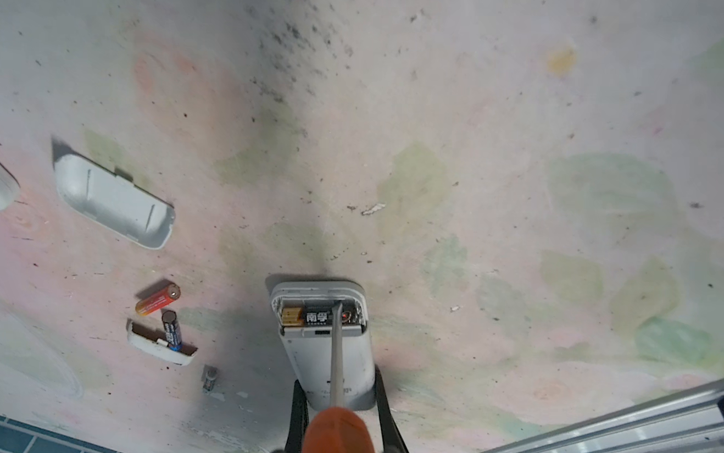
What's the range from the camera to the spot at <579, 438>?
Around 30.2 cm.
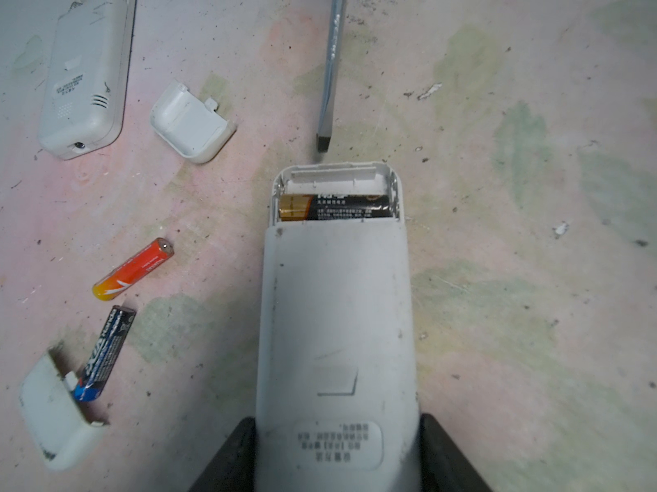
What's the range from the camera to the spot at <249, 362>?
Around 11.9 cm.
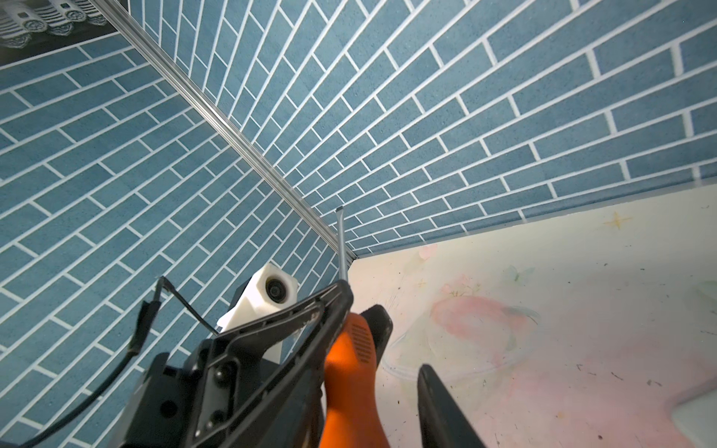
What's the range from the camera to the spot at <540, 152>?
Around 41.3 cm.
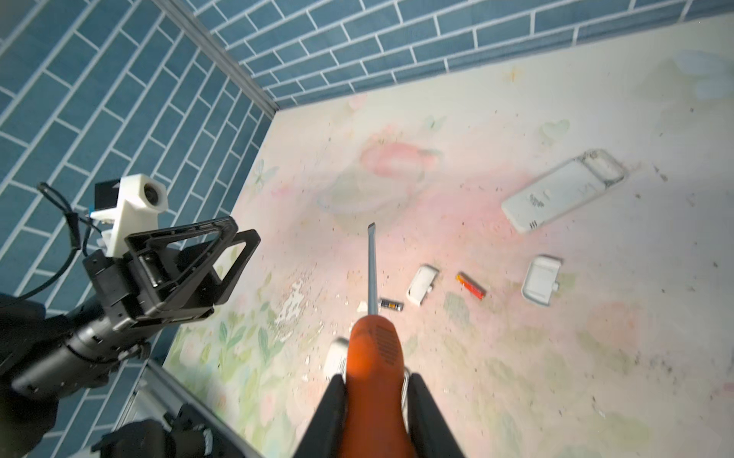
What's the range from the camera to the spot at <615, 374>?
Around 26.4 cm.
